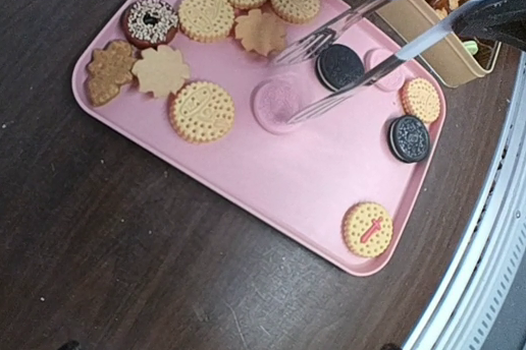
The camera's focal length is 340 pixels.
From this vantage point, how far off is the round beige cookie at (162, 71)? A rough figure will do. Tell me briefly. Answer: About 246 millimeters.
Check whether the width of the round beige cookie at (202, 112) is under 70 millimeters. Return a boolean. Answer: True
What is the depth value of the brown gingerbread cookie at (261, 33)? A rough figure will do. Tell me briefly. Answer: Somewhere near 263 millimeters.
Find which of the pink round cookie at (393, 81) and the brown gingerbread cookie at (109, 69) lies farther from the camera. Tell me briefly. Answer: the pink round cookie
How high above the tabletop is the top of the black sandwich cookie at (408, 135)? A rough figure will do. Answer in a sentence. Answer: It reaches 16 millimeters.
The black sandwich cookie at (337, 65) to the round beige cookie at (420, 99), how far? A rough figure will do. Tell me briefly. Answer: About 97 millimeters, straight-line.
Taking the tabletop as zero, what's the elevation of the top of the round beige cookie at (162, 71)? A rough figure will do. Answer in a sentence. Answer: It reaches 16 millimeters.
